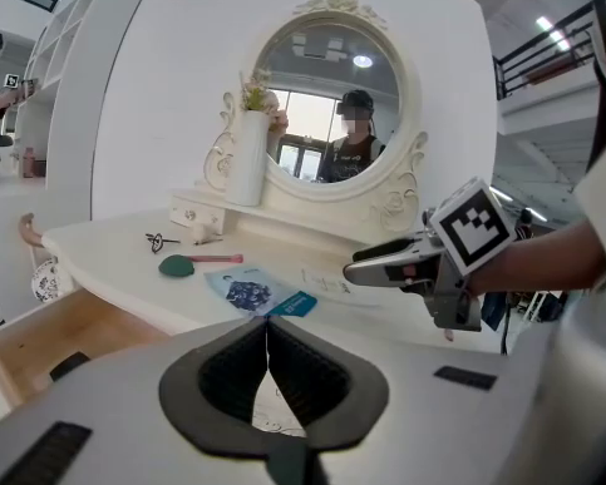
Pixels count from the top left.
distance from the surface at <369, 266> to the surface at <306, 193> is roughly 34.3cm
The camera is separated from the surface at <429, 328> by 30.6cm.
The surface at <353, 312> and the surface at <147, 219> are 53.9cm apart.
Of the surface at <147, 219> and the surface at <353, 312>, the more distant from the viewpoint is the surface at <147, 219>.
